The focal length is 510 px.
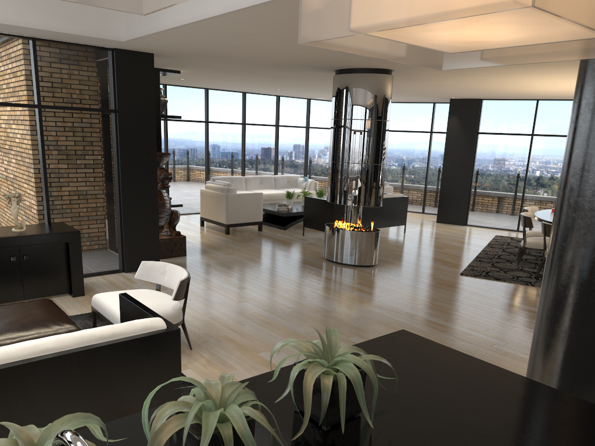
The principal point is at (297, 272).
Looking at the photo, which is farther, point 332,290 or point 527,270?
point 527,270

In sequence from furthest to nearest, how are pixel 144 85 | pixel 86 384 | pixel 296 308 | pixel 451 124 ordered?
pixel 451 124
pixel 144 85
pixel 296 308
pixel 86 384

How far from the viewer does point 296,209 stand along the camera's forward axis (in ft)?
34.7

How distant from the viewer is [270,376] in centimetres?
170

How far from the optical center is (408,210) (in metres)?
13.5

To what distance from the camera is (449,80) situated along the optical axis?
7.83m

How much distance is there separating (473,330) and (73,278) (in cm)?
430

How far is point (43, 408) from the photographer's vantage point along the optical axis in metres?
2.53

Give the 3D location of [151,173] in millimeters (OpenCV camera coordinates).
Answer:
(-1885, -1272, 6642)

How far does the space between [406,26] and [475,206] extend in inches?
444

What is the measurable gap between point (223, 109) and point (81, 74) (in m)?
5.89

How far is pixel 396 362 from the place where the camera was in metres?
1.85

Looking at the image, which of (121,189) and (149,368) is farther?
(121,189)

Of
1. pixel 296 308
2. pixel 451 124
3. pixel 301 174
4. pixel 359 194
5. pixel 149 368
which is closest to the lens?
pixel 149 368

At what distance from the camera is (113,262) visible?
263 inches

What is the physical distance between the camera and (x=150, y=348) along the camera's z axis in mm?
2836

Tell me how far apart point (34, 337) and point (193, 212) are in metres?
8.39

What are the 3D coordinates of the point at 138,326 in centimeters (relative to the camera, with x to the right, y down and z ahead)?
(-88, 30, 283)

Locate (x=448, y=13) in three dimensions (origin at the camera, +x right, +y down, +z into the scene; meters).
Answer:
(0.25, -0.43, 0.86)

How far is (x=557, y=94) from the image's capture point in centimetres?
927

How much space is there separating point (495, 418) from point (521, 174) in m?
10.6

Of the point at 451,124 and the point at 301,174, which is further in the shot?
the point at 301,174

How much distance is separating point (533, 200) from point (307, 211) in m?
5.05
